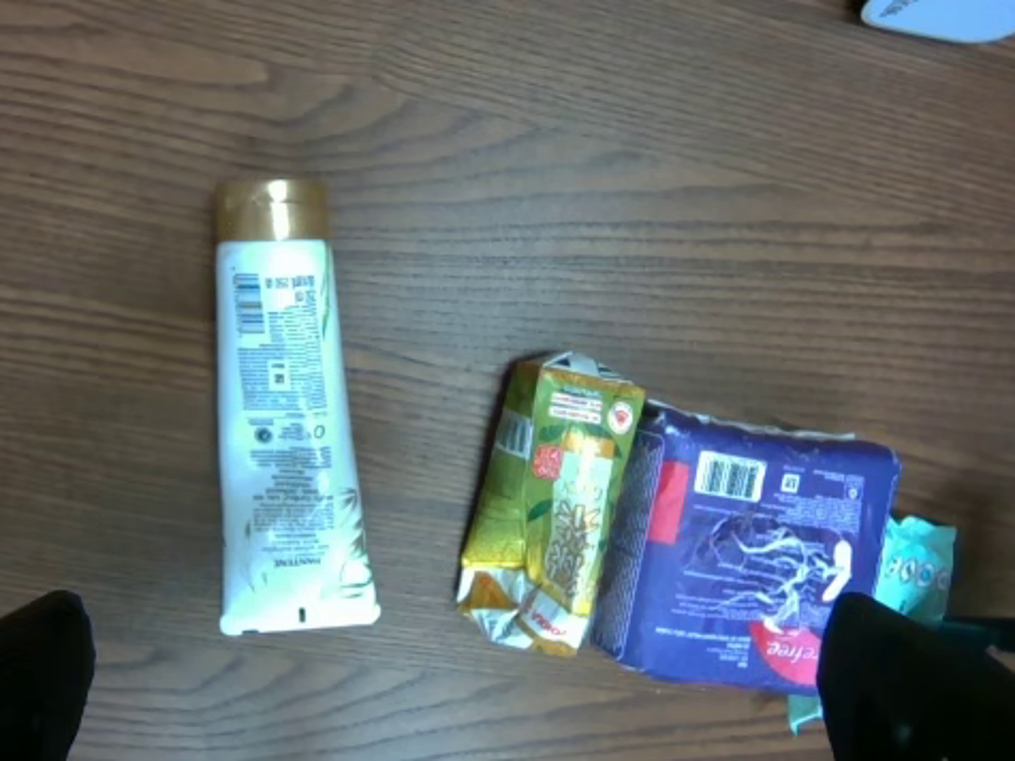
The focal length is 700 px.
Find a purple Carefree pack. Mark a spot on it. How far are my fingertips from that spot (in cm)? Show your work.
Where the fingertips would meet: at (434, 633), depth ≈ 9.5 cm
Purple Carefree pack: at (755, 503), depth ≈ 31.7 cm
Forward = object depth - fingertip depth = 31.7 - 9.5 = 22.2 cm
Right of the fingertips ≈ 14.5 cm
Down from the fingertips ≈ 1.9 cm
Straight-line distance = √(forward² + right² + down²) = √(22.2² + 14.5² + 1.9²) = 26.6 cm
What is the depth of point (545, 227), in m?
0.349
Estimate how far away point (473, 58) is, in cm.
33.6
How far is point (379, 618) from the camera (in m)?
0.354
